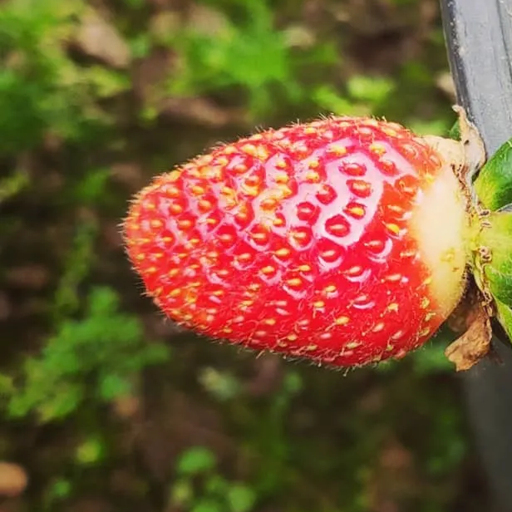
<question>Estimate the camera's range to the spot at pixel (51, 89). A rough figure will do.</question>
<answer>~30 cm</answer>
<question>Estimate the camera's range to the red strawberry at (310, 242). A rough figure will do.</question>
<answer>~16 cm</answer>
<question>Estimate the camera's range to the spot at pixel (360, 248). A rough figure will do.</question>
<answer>~16 cm</answer>
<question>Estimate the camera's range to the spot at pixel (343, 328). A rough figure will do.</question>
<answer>~17 cm</answer>
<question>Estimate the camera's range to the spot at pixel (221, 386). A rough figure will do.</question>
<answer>~29 cm</answer>
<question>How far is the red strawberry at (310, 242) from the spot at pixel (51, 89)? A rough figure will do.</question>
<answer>~16 cm</answer>
